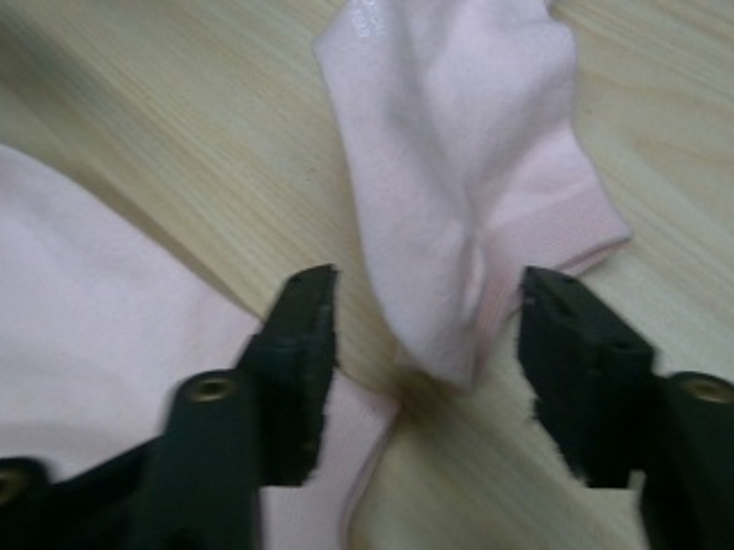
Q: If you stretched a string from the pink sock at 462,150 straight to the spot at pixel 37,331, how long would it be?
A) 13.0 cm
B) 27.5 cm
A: A)
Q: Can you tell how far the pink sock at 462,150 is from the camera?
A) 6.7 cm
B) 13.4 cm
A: B)
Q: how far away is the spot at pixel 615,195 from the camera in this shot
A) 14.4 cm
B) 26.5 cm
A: A)
